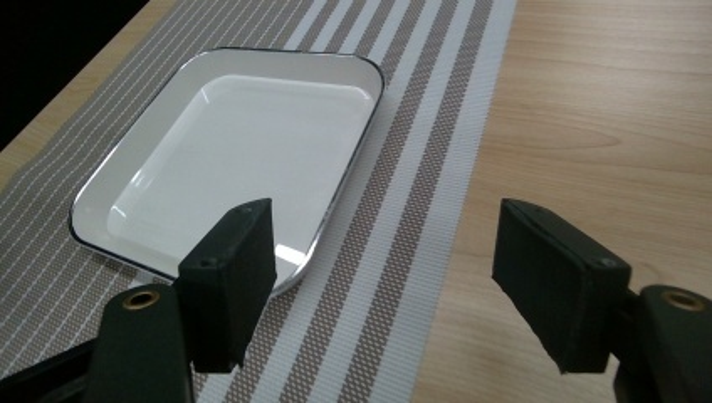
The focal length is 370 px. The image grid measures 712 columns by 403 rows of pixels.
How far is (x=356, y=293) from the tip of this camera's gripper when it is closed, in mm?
54

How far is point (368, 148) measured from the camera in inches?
7.68

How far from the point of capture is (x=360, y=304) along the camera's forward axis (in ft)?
0.50

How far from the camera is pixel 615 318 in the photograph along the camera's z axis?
0.228 ft

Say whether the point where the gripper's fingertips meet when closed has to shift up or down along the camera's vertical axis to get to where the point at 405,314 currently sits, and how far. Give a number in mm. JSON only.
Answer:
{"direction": "down", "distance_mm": 37}

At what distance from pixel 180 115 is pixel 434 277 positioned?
0.644ft

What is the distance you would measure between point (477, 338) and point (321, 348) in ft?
0.20

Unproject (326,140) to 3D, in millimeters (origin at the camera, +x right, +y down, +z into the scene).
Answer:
(-16, -35, 205)

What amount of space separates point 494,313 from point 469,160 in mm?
73

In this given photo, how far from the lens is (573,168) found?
0.532 ft

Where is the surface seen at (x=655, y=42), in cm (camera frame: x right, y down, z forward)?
(15.5, -8.2, 18.6)

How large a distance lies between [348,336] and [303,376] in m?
0.02

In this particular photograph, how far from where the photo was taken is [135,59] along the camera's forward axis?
0.30m

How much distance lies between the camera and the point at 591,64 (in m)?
0.19

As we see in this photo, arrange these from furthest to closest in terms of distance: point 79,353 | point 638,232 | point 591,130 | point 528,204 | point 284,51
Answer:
point 284,51, point 591,130, point 638,232, point 528,204, point 79,353

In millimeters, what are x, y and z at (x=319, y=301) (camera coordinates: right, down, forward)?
(-15, 43, 158)

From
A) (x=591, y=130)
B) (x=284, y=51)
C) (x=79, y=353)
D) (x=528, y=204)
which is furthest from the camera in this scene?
(x=284, y=51)

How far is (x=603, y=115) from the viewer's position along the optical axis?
172mm

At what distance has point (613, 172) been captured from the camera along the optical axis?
157 mm

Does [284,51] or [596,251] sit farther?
[284,51]

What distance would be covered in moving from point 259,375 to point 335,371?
0.03 meters

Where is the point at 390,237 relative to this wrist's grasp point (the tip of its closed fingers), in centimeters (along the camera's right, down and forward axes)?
(0.7, 0.8, 5.3)

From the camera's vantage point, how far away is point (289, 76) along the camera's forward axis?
9.42 inches

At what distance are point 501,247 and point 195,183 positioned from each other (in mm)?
175

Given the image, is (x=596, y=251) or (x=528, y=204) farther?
(x=528, y=204)

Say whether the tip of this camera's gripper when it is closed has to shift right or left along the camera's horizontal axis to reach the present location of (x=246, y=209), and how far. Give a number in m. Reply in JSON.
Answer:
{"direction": "left", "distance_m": 0.037}

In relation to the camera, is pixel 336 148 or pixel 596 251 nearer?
pixel 596 251
